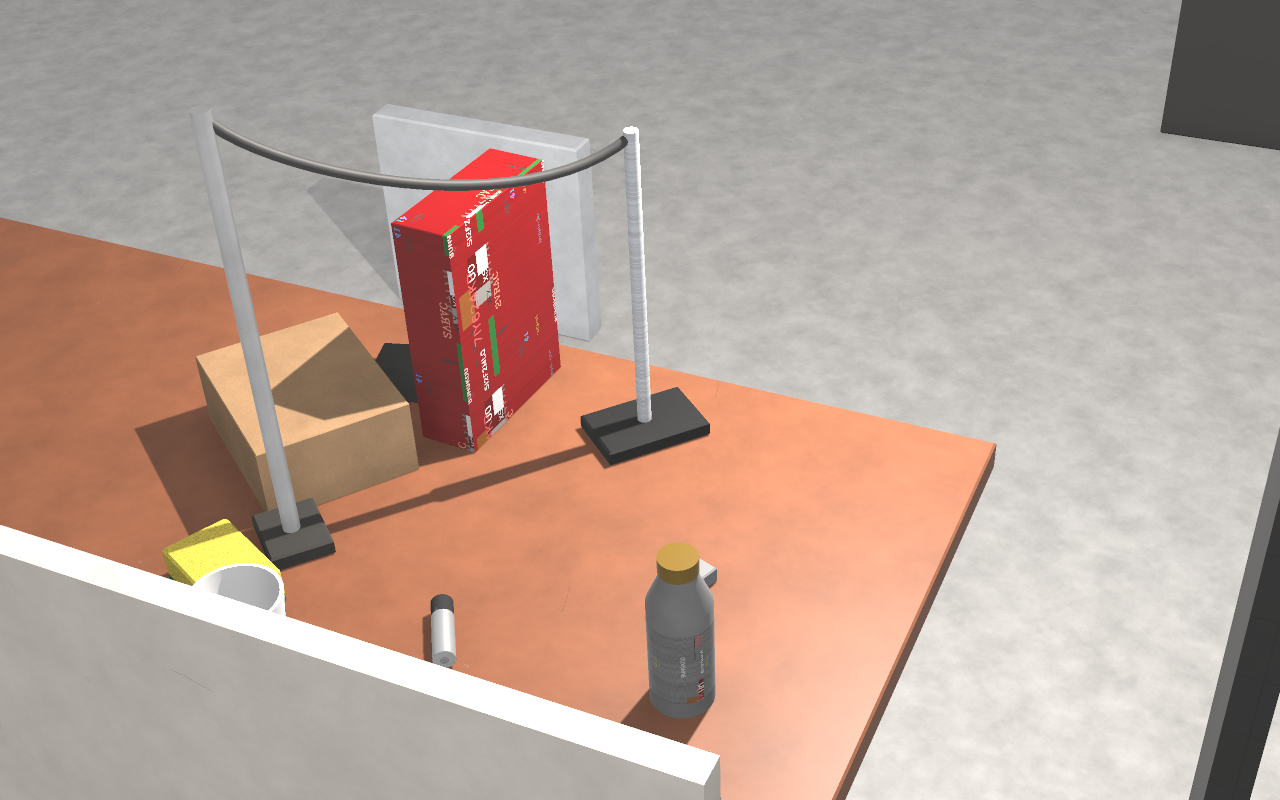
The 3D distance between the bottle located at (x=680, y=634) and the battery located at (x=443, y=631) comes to 0.2 meters.
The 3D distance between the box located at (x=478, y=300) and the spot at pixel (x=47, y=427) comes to 0.5 meters.
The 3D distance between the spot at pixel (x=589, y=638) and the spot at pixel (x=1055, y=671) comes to 1.3 meters.
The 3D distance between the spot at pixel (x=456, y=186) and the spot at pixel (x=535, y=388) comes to 0.3 meters.
